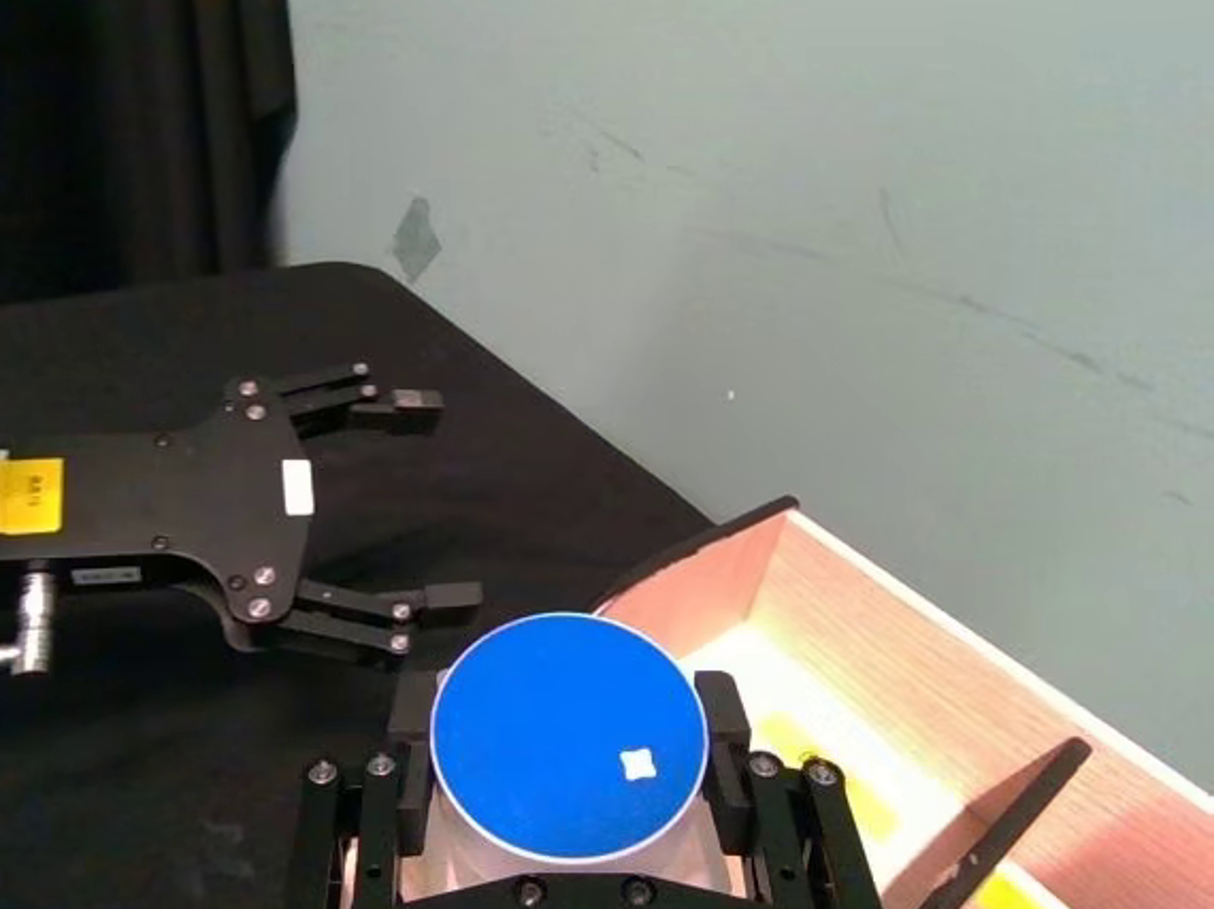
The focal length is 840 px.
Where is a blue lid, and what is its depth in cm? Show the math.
Location: (567, 724)
Edge pixels: (433, 738), (706, 738)
Span in pixels = 706 - 433 = 273 px
True span ≈ 4.6 cm
Distance from the camera = focal length × true span / span in pixels = 840 × 4.6 / 273 = 14.2 cm
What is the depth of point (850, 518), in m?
0.438
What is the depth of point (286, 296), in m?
0.683
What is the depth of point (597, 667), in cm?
15.0
